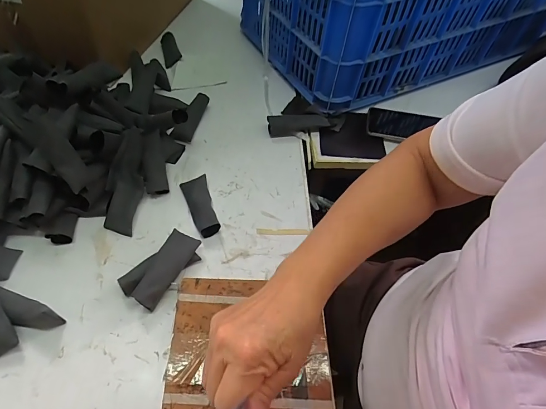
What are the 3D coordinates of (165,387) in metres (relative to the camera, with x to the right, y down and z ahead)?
(-0.116, 0.197, 0.339)

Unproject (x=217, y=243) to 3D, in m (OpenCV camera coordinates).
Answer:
(-0.080, 0.055, 0.458)

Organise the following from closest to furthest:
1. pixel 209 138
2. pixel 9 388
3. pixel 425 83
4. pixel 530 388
pixel 530 388 → pixel 9 388 → pixel 209 138 → pixel 425 83

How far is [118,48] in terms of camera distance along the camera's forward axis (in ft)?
1.992

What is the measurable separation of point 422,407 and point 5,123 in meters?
0.583

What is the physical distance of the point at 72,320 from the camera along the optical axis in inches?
14.87

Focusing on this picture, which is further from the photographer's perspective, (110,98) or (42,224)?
(110,98)

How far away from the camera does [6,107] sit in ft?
1.339

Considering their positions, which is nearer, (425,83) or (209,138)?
(209,138)

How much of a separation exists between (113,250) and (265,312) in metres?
0.297

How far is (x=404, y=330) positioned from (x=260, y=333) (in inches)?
8.02

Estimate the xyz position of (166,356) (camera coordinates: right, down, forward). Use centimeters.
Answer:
(-12.4, 17.6, 36.4)

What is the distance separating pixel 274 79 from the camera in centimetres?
66.8

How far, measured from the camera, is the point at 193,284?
15.96 inches

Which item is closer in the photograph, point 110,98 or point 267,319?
point 267,319

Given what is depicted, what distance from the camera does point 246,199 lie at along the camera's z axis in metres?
0.504

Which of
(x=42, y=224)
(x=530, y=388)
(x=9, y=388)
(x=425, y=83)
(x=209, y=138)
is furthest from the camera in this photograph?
(x=425, y=83)

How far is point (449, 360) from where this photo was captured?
28.4cm

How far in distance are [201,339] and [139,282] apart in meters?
0.102

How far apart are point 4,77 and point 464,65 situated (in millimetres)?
828

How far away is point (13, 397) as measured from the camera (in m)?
0.327

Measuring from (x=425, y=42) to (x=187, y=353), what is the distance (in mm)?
611

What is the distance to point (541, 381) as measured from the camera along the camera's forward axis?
0.678 feet
